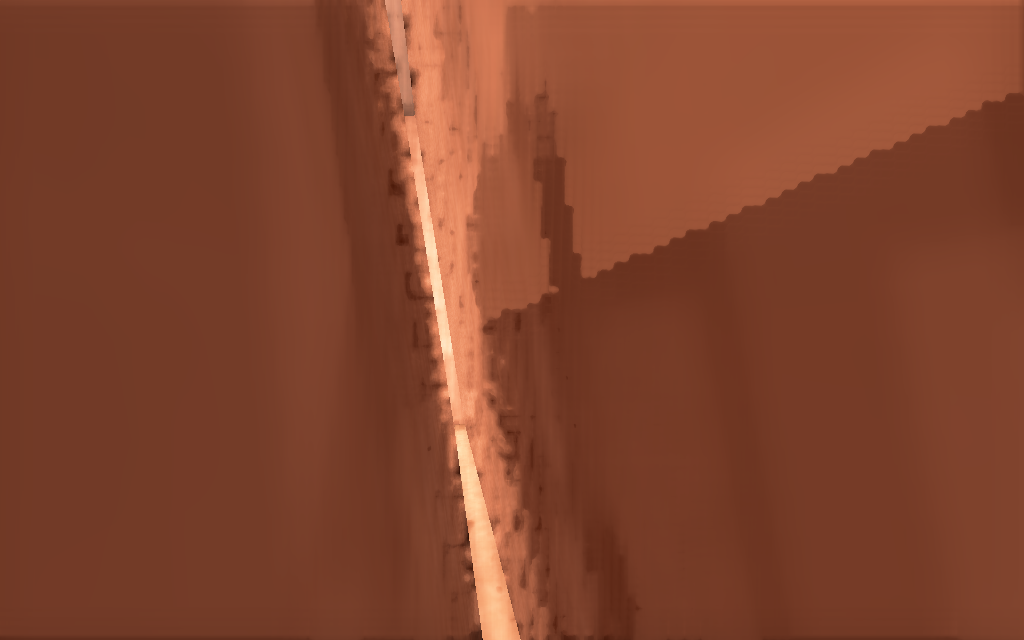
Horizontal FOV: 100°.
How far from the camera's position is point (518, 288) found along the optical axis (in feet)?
1.097

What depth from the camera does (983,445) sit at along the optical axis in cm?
5.4

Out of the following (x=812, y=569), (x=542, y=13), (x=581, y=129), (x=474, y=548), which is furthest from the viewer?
(x=474, y=548)

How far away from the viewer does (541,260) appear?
25.2 centimetres

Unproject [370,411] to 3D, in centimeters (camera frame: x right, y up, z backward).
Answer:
(-2.9, -1.9, -9.0)

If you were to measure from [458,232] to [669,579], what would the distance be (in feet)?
2.506

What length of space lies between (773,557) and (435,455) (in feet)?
0.751

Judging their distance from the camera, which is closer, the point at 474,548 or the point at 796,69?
the point at 796,69

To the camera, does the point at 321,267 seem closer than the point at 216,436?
No

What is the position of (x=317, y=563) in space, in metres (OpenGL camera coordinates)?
(-0.021, -0.026, -0.047)

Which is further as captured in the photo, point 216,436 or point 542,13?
point 542,13

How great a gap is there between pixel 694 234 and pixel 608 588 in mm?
198

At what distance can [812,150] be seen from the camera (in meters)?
0.070

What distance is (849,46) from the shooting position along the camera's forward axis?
0.062 m

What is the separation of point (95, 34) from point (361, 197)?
10.7 cm

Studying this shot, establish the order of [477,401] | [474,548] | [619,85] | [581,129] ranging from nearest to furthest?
[619,85]
[581,129]
[477,401]
[474,548]

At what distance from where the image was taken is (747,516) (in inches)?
4.00

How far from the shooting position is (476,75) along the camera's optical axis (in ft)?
1.210

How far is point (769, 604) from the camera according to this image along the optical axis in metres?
0.099

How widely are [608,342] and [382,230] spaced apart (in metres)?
0.101

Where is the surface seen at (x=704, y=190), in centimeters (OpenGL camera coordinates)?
(4.4, 2.9, -9.8)

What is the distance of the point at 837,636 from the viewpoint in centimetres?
8.1

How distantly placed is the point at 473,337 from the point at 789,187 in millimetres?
835
